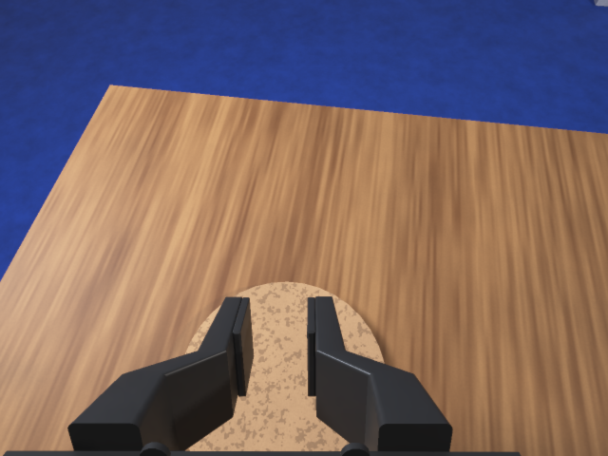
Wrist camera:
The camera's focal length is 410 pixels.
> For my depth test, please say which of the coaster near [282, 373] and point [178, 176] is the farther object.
It's point [178, 176].
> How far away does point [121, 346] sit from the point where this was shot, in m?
About 0.189 metres from the camera.
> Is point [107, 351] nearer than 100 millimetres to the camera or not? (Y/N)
N
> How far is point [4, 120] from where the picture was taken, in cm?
It's roughly 126.3 centimetres from the lens.
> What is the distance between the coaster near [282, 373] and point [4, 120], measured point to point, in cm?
I'd say 147.4 centimetres.
